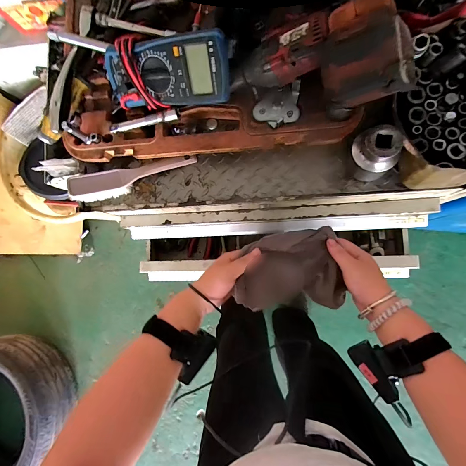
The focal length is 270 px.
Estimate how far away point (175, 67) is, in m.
0.368
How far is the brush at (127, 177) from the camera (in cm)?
46.9
